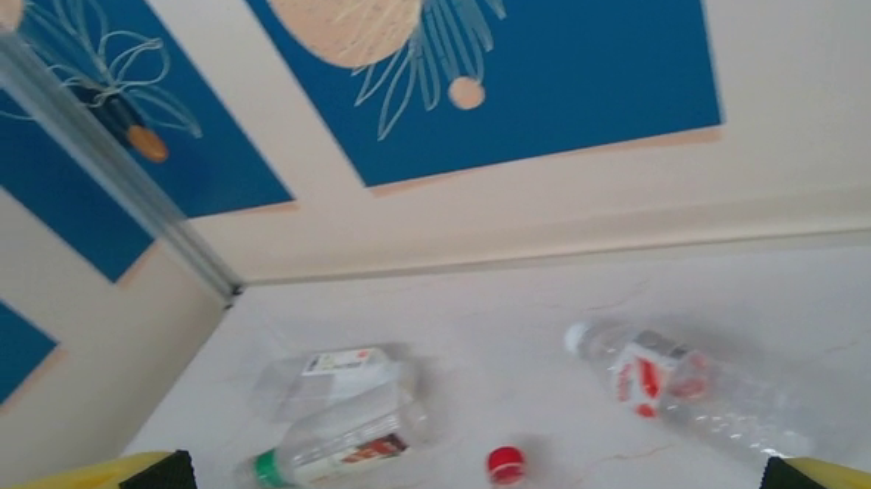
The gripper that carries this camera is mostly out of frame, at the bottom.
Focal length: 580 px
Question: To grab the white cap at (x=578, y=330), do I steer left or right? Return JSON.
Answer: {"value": "right"}

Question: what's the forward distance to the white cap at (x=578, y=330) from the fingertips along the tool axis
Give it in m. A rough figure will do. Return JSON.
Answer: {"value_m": 0.38}

